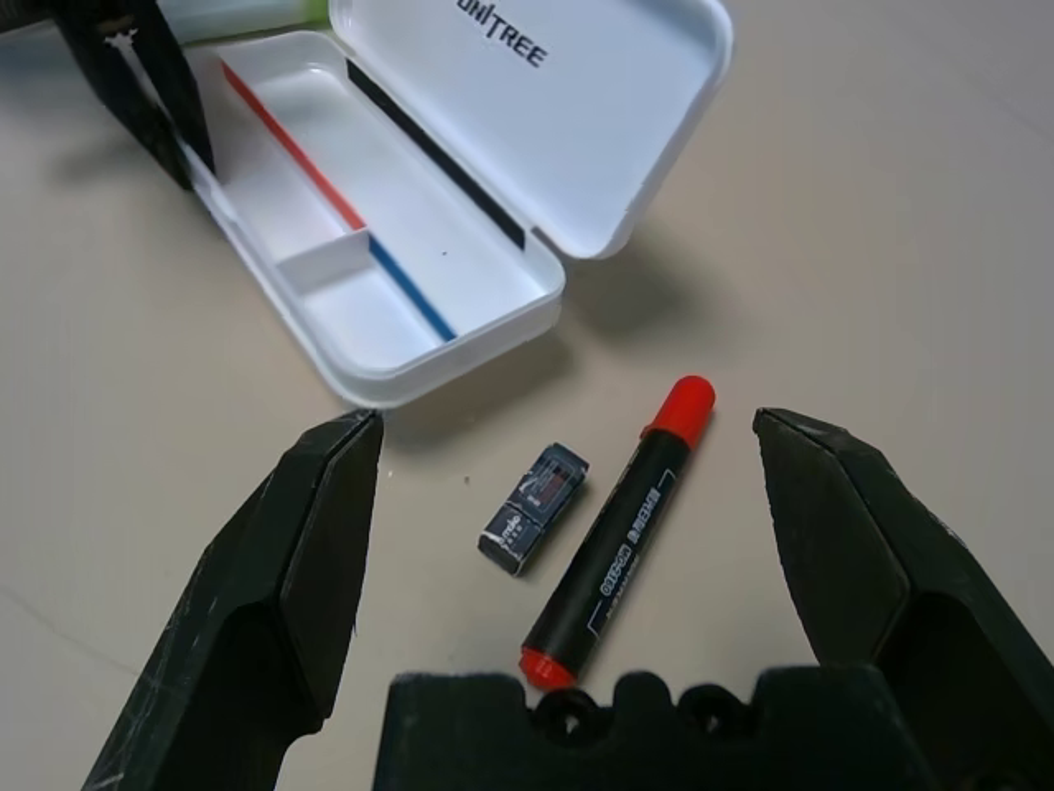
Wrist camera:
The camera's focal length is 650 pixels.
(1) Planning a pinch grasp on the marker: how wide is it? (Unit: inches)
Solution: 0.7
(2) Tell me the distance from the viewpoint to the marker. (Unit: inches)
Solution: 7.2
